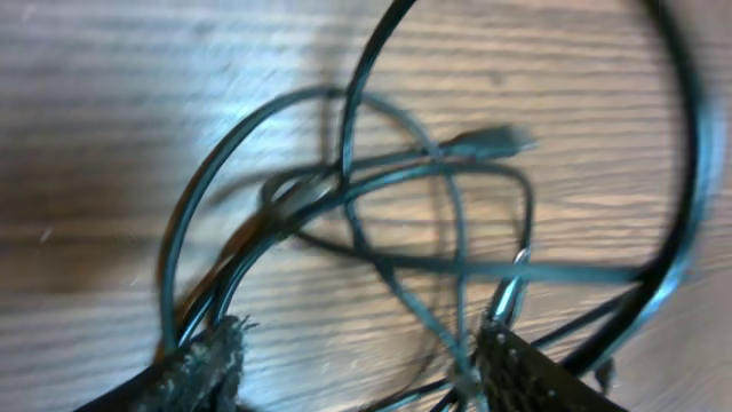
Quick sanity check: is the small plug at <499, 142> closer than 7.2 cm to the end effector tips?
No.
